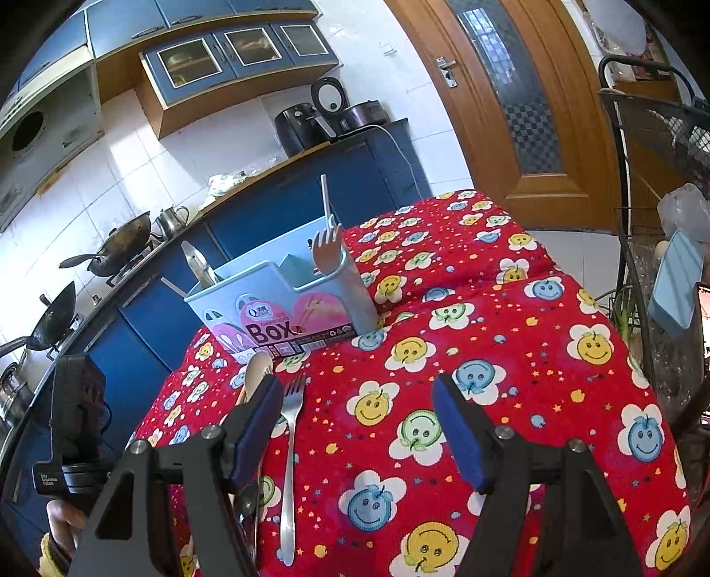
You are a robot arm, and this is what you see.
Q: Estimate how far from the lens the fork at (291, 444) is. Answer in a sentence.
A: The fork at (291, 444) sits 7.2 in from the camera.
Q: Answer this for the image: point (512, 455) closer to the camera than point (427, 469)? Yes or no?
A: Yes
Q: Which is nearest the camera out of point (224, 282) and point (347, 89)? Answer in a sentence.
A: For point (224, 282) versus point (347, 89), closer to the camera is point (224, 282).
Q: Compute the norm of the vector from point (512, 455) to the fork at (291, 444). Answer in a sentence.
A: The vector from point (512, 455) to the fork at (291, 444) has a length of 6.5 in.
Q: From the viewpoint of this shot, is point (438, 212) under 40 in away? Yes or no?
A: Yes
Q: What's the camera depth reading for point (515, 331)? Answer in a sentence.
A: Measured from the camera, point (515, 331) is 6.9 in away.
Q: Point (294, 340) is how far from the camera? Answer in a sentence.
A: In this image, the depth of point (294, 340) is roughly 10.8 in.
